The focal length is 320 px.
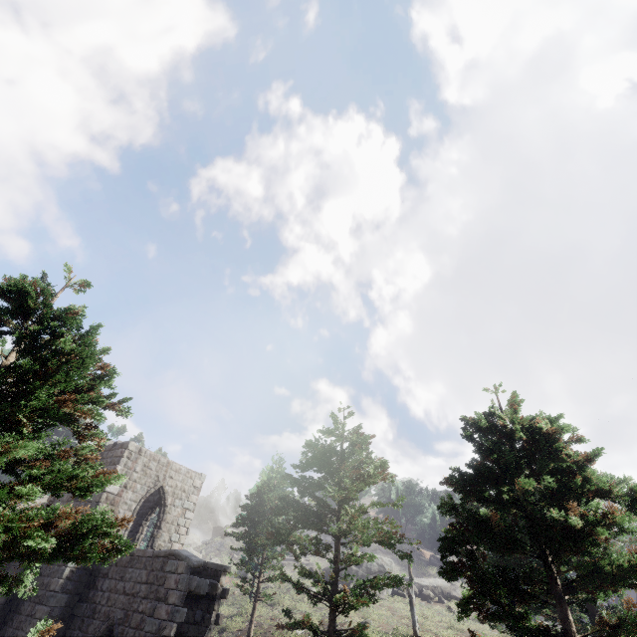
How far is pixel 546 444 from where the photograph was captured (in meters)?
8.11

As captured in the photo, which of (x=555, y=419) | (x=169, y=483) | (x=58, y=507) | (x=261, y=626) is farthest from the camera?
(x=261, y=626)

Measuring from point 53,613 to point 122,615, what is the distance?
3.31 meters

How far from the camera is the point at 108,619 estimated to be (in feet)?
40.4

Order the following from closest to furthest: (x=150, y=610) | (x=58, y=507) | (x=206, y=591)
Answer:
(x=58, y=507)
(x=150, y=610)
(x=206, y=591)

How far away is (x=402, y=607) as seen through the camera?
31281 millimetres

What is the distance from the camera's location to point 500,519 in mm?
6785

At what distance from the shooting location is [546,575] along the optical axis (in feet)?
24.9

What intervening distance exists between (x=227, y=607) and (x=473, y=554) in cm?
2643

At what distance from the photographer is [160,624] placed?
11.3 m

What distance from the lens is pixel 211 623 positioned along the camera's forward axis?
13641 mm

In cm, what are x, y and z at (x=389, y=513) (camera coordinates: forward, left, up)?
(7300, -1631, -4460)

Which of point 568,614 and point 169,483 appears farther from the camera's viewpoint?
point 169,483

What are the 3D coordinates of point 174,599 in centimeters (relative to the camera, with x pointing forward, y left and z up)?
(1163, 525, -1027)

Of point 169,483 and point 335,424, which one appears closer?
point 335,424

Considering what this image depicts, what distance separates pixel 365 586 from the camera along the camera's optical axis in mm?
12430

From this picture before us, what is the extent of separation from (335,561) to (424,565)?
5876 centimetres

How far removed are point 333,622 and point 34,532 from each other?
13.2m

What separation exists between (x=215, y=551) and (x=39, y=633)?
7420 centimetres

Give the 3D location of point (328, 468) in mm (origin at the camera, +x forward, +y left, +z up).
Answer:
(15664, -514, -7367)

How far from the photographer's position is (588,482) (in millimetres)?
7125

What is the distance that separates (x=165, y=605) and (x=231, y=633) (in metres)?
11.1

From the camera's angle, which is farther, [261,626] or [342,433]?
[261,626]
